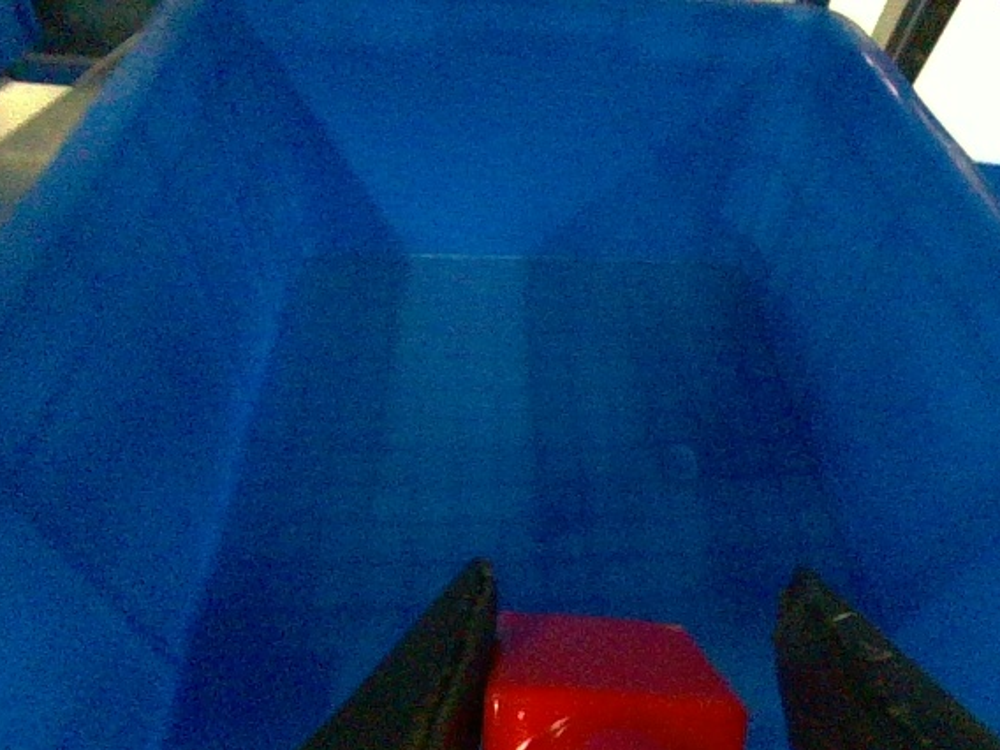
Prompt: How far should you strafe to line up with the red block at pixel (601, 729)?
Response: left by 0.005 m

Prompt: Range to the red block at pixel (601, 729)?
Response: around 0.077 m

